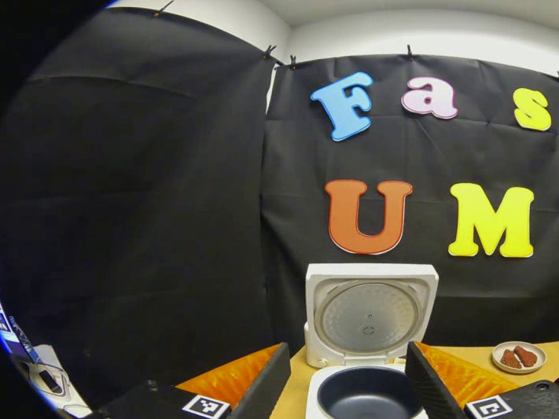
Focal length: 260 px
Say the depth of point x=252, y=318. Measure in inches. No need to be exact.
35 inches.
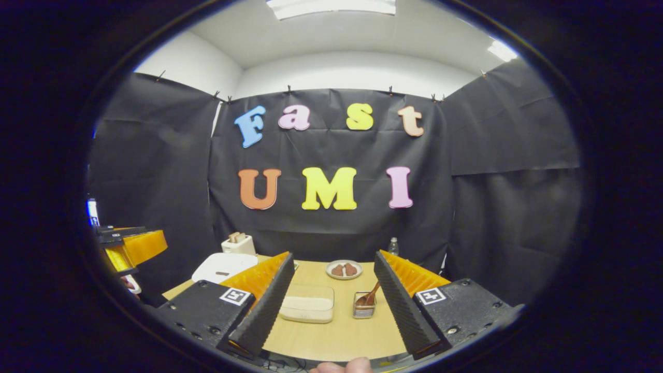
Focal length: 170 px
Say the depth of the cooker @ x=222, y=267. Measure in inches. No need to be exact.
19 inches.
